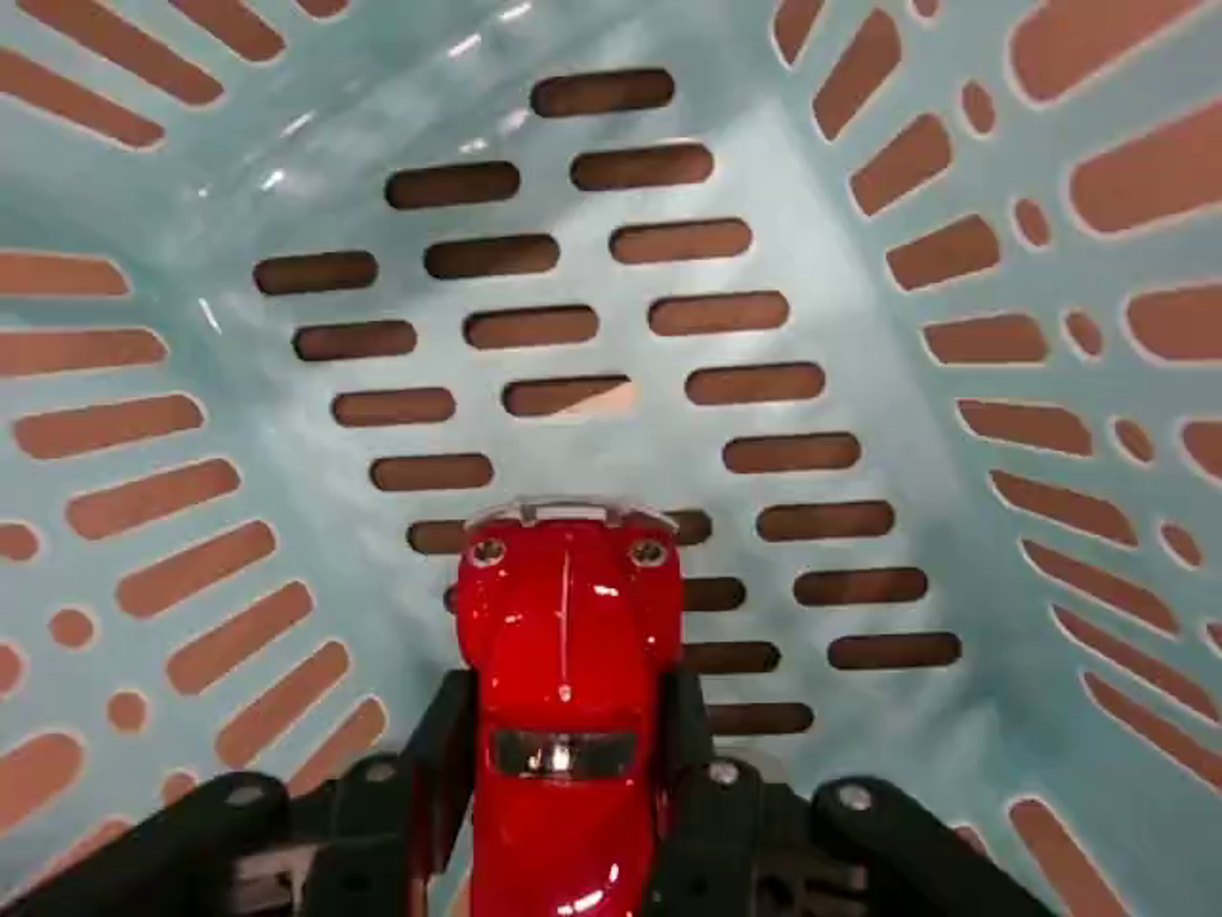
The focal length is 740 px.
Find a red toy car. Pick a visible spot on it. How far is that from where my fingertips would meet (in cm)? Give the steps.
Where the fingertips would meet: pixel (575, 709), depth ≈ 15.6 cm
Red toy car: pixel (564, 686), depth ≈ 12.8 cm
Ahead = object depth − fingertip depth = 12.8 − 15.6 = -2.8 cm
Right of the fingertips ≈ 0.0 cm
Down from the fingertips ≈ -1.3 cm
Total distance = √(ahead² + right² + down²) = √((-2.8)² + 0.0² + (-1.3)²) = 3.1 cm
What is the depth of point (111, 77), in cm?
16.1
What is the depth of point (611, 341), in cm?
20.5
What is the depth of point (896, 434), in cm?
20.0
